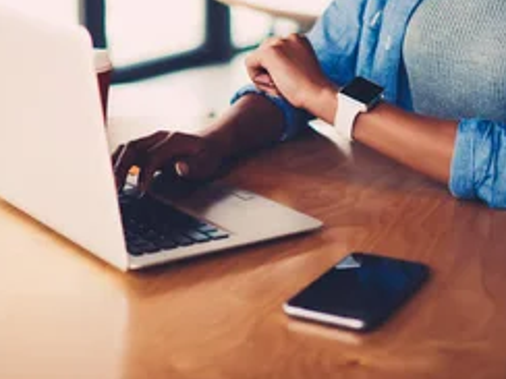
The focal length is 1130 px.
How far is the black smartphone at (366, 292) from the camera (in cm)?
102.8
